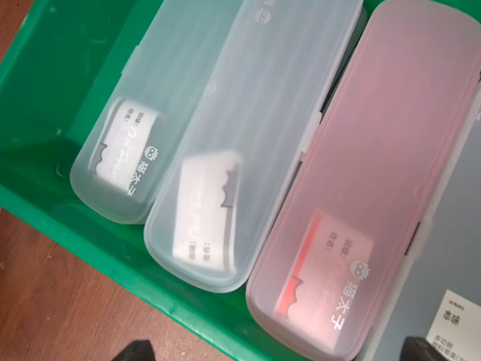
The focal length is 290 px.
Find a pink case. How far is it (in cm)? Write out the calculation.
Location: (367, 181)
Edge pixels: (288, 347), (444, 5)
Size in the image = √((444 − 288)² + (347 − 5)²) = 376 px
True size ≈ 21.8 cm
Depth = focal length × true size ÷ size in the image = 290 × 21.8 ÷ 376 = 16.8 cm
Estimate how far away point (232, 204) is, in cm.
17.9
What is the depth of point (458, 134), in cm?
16.4
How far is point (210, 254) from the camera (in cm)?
17.4
